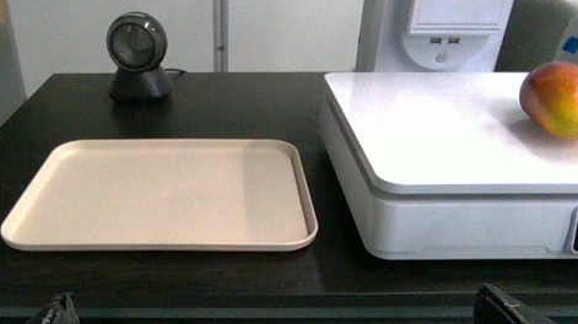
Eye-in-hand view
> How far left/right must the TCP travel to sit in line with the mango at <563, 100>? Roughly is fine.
Right: 11 inches
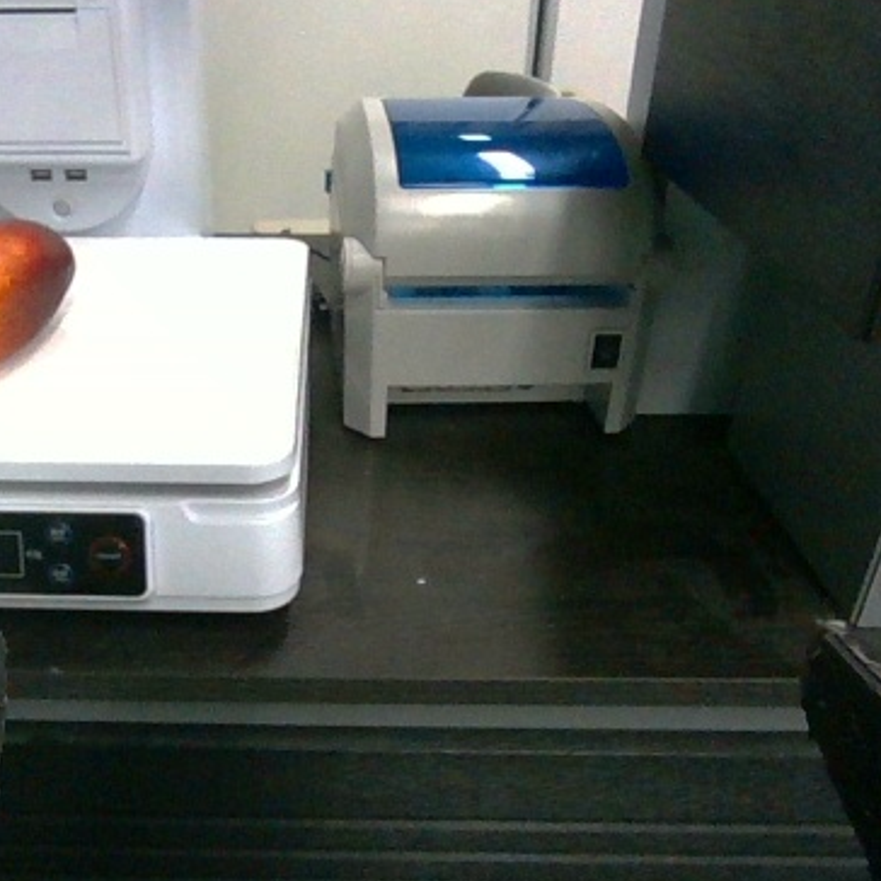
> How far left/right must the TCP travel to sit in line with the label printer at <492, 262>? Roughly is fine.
Right: 3 inches
